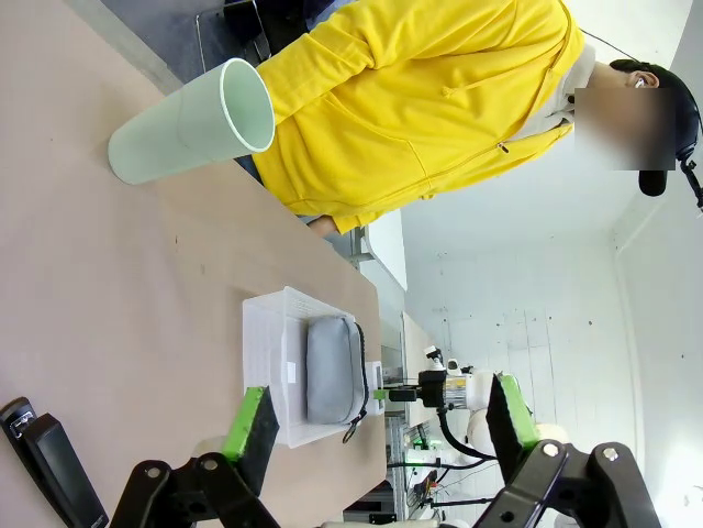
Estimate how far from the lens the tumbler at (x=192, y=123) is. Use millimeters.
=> 294 millimeters
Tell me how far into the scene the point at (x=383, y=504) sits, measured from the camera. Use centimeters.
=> 184.3 centimeters
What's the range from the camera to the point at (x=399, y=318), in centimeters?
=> 200.4 centimeters
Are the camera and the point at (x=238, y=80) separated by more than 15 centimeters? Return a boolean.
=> true
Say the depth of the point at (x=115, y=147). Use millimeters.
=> 331 millimeters
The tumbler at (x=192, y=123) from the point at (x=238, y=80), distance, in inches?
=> 2.8 inches
